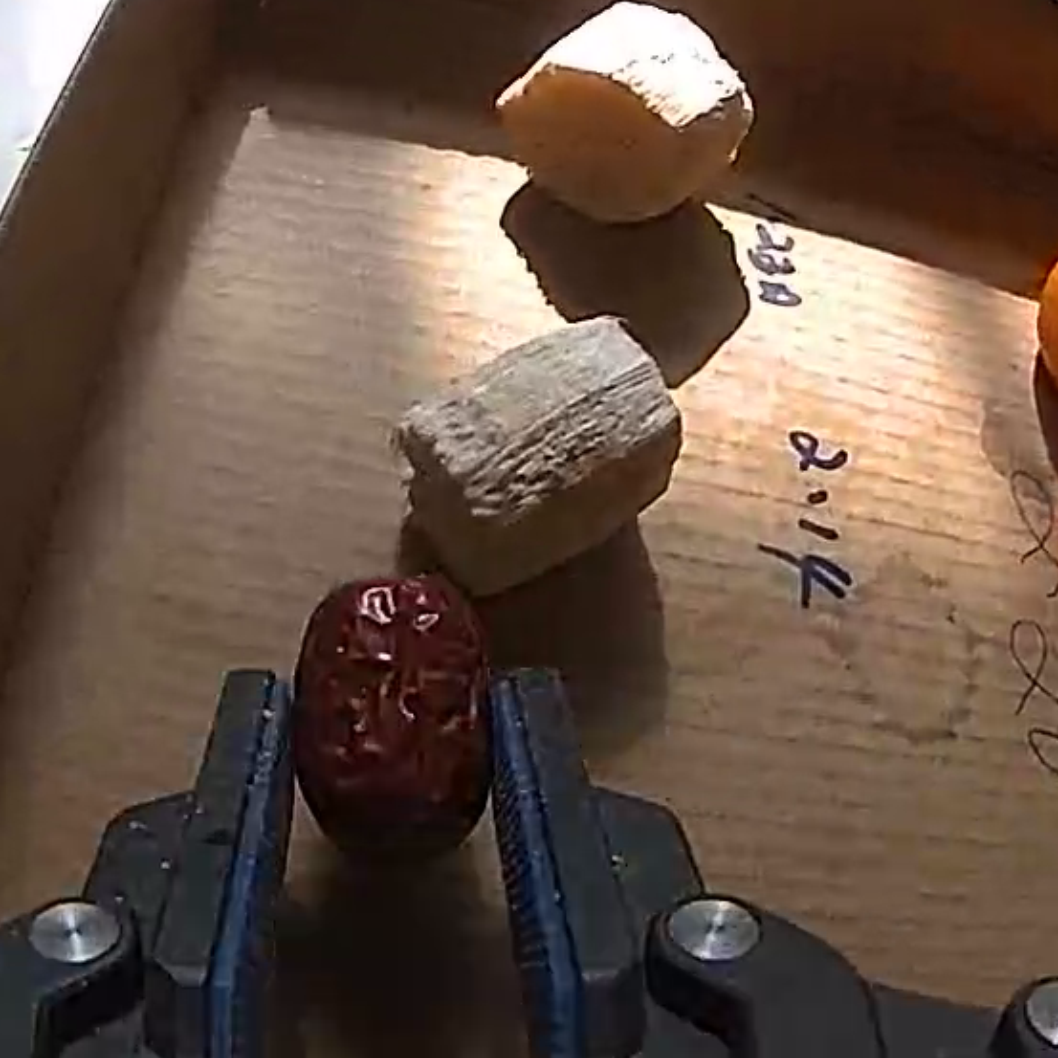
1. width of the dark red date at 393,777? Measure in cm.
1.9
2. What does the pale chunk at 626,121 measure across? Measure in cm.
3.4
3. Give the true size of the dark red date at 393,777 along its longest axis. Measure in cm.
3.0
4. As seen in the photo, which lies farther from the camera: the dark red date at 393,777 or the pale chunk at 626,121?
pale chunk
